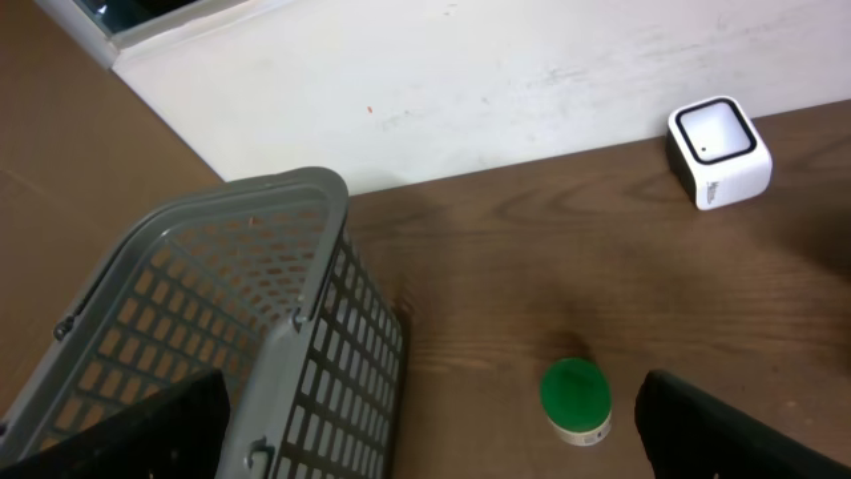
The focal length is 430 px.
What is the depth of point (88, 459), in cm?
6.0
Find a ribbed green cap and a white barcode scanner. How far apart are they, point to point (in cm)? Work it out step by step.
Ribbed green cap: pixel (575, 386), depth: about 41.4 cm
White barcode scanner: pixel (720, 157), depth: about 52.8 cm
Gap in the image plane: about 32.7 cm
Depth gap = 52.8 - 41.4 = 11.4 cm
Distance = sqrt(gap in the image plane^2 + depth gap^2) = sqrt(32.7^2 + 11.4^2) = 34.6 cm
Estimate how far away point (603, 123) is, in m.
0.655
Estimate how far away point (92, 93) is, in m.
0.624
